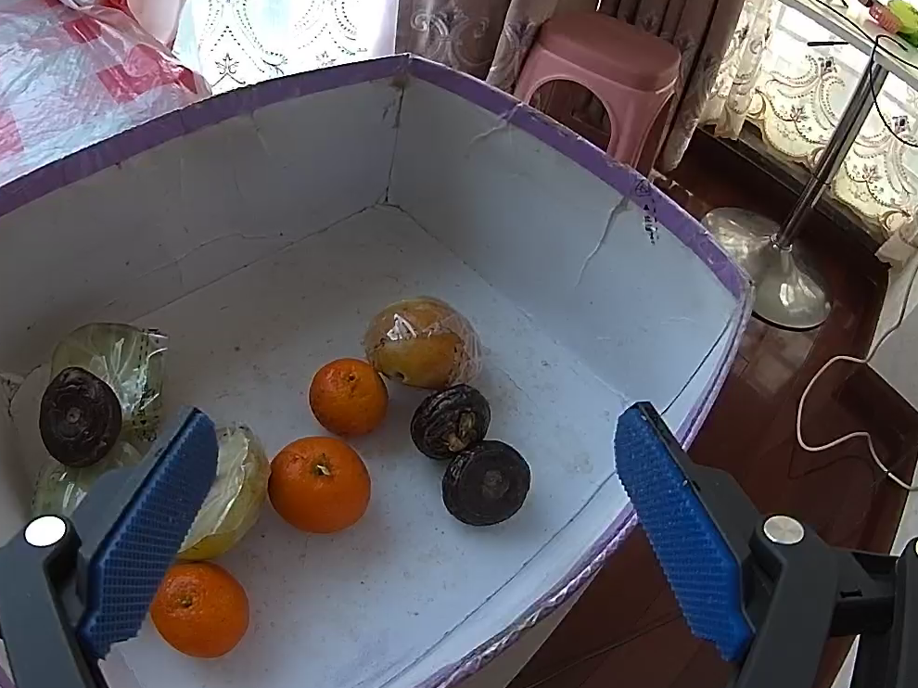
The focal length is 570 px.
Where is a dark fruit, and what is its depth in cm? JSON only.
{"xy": [486, 483], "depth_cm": 24.1}
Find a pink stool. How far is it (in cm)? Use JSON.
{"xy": [630, 69], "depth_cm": 96.1}
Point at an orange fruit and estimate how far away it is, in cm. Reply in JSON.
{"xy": [202, 613], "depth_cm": 17.7}
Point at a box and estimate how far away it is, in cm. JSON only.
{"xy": [248, 223], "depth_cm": 33.0}
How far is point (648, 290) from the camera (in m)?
0.279
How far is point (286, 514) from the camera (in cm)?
22.0
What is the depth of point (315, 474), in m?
0.221
